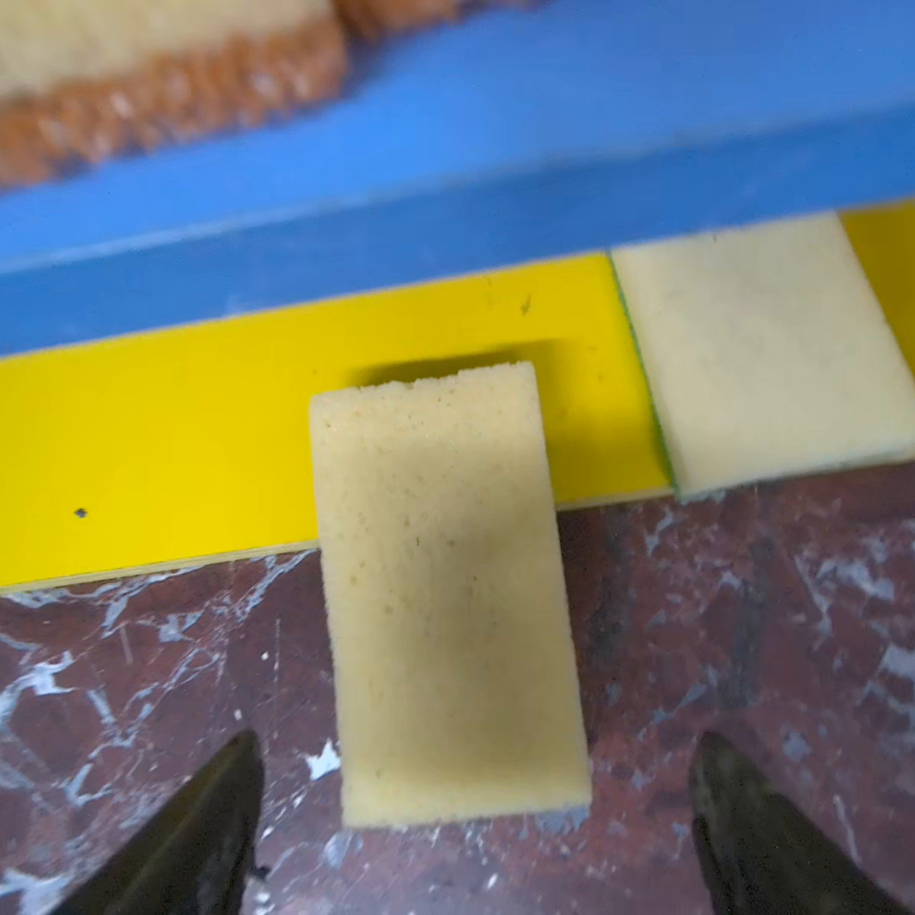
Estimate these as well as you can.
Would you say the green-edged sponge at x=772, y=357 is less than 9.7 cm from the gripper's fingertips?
No.

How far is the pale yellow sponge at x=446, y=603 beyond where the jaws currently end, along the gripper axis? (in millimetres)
48 mm.

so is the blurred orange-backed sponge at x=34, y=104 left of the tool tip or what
Yes.

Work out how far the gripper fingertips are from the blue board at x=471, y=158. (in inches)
3.5 in.

